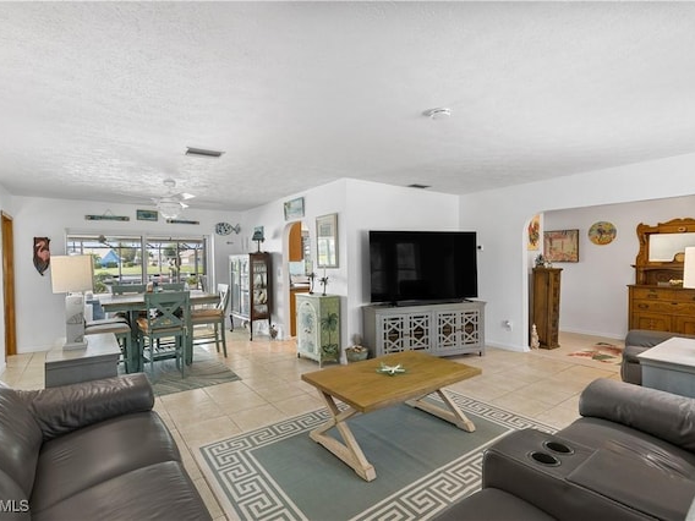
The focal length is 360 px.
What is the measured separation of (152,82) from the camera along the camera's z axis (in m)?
1.98

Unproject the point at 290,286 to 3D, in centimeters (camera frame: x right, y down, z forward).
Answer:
(-98, 45, 622)

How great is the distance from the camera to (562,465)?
1.37 meters

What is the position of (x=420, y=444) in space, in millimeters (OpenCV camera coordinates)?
(520, 1322, 2636)

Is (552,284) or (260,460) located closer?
(260,460)

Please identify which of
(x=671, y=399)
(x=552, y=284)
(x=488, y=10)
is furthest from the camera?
(x=552, y=284)

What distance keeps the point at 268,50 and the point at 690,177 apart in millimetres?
4218

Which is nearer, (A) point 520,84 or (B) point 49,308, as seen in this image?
(A) point 520,84

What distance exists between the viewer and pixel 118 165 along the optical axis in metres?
3.69

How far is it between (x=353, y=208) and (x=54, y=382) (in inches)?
133

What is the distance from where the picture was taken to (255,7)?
142 centimetres

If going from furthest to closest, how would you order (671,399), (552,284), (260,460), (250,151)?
(552,284) > (250,151) > (260,460) > (671,399)

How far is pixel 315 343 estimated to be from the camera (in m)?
4.68

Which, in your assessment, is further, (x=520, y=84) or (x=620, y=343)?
(x=620, y=343)

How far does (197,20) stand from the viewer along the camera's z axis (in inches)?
58.1

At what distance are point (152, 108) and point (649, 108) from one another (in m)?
3.32

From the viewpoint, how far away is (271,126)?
2.72m

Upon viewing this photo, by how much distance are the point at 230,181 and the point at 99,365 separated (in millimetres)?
2724

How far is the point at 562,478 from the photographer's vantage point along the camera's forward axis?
129 centimetres

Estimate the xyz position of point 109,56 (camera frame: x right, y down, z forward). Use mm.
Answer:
(-1144, -978, 1717)

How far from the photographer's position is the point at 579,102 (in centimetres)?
241

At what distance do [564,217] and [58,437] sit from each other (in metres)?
7.17

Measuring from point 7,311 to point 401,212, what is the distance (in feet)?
19.2
